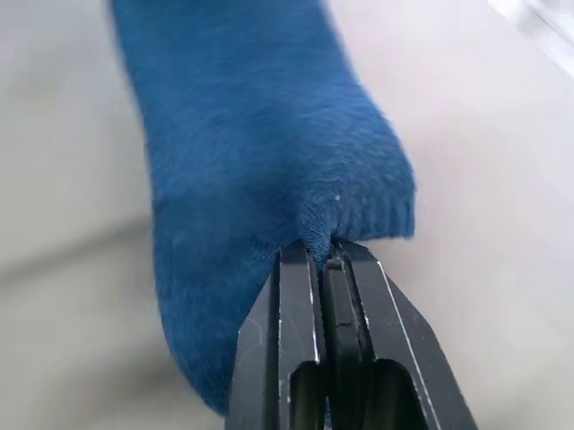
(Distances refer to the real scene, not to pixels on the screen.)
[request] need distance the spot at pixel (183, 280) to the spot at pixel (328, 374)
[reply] About 0.050 m
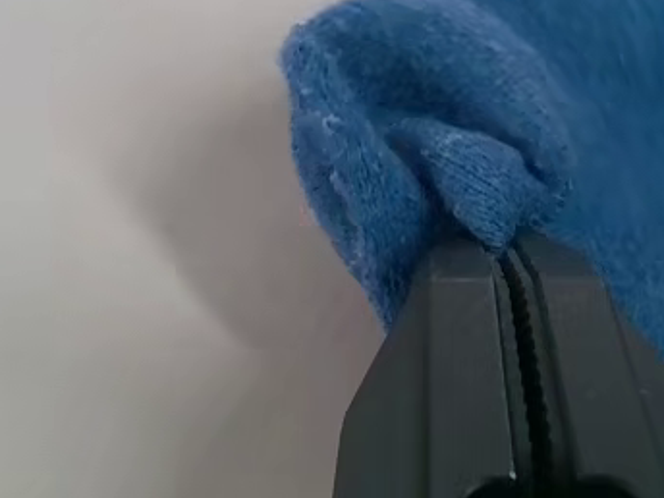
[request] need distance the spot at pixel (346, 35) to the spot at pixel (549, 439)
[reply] About 0.069 m
